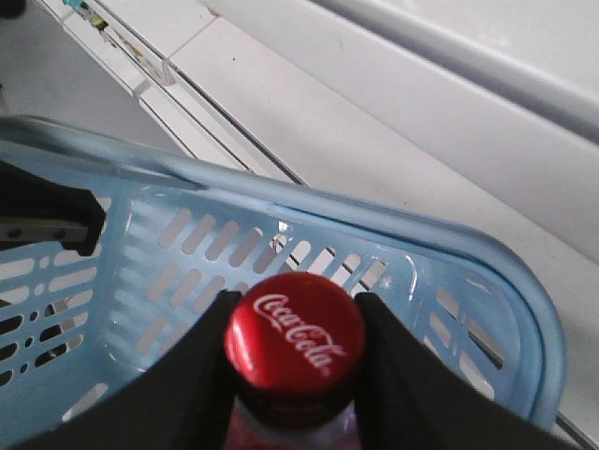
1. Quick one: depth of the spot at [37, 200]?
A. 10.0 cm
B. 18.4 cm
B
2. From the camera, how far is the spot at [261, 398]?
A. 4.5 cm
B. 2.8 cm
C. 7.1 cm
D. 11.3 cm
C
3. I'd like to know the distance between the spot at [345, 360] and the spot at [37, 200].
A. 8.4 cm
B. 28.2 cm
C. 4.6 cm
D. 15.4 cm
D
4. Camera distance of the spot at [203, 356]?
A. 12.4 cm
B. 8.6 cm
B
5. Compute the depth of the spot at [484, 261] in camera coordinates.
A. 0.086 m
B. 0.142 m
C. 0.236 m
B
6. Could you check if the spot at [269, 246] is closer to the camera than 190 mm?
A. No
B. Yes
A
